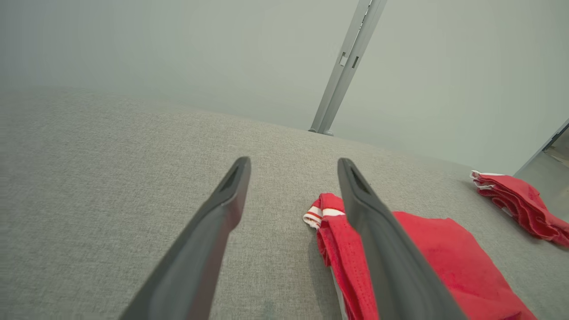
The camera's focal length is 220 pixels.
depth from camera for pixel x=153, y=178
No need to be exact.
223 mm.
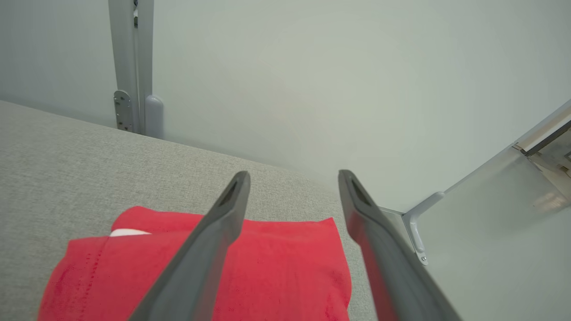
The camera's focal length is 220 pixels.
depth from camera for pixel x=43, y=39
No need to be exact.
407 mm.
